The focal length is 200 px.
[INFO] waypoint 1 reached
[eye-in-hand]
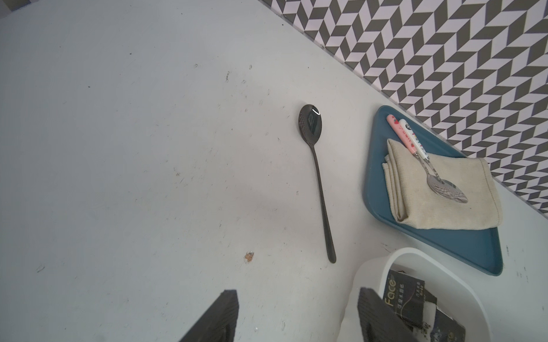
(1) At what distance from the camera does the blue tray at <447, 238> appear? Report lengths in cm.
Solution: 31.3
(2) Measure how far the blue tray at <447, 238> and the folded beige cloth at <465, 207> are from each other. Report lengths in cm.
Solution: 6.9
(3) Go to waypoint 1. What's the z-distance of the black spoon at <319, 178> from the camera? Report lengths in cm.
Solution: 27.8
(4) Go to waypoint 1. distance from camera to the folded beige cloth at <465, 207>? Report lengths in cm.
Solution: 33.0
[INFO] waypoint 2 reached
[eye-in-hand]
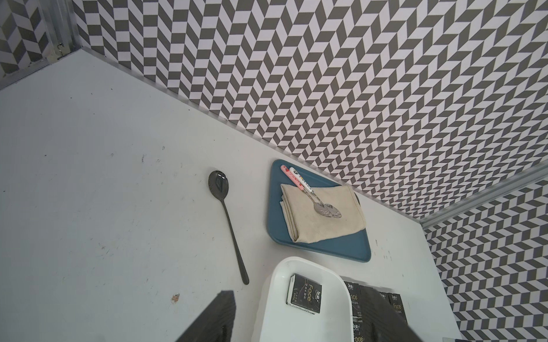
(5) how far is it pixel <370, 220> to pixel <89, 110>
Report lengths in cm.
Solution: 73.8
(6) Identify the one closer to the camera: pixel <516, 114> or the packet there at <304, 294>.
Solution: packet there at <304, 294>
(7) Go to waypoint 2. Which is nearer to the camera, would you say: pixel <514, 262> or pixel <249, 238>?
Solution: pixel <249, 238>
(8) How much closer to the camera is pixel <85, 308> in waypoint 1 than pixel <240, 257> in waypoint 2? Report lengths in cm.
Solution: 19.1
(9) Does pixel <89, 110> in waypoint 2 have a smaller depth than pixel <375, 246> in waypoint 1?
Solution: No.
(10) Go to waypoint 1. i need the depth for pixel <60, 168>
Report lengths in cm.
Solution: 19.6
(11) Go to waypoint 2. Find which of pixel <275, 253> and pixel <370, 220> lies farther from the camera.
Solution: pixel <370, 220>
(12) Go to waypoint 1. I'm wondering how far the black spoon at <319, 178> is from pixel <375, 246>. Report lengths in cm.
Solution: 12.2
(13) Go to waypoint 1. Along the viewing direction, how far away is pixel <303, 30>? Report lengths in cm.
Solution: 39.2
